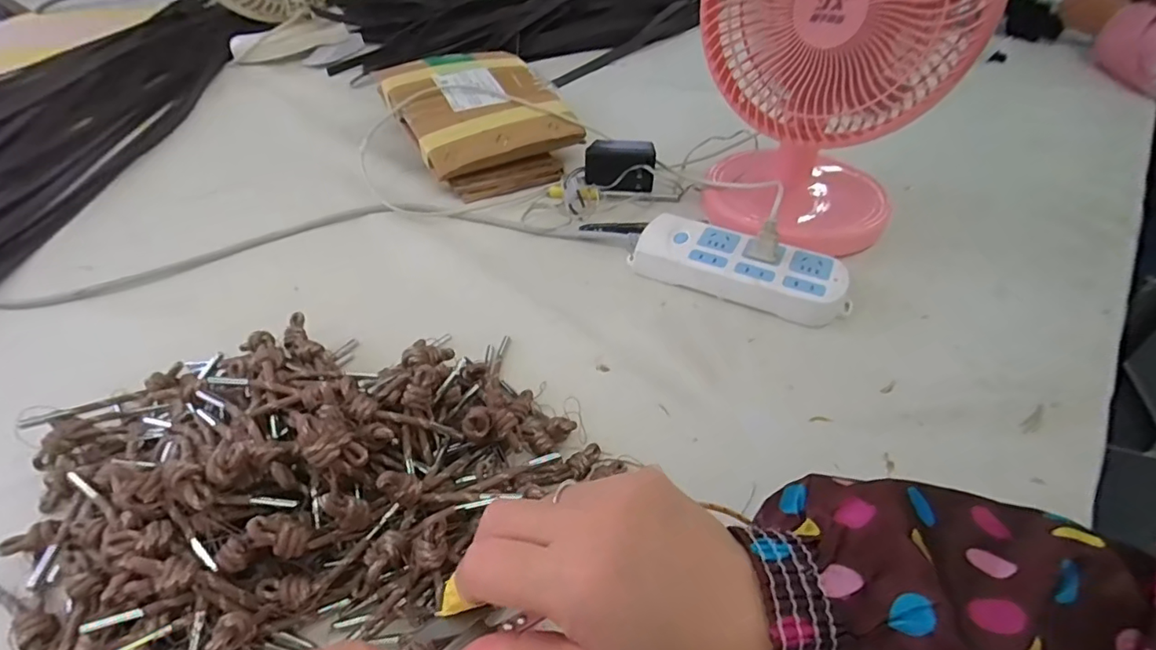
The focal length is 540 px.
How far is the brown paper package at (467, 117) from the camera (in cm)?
66.2
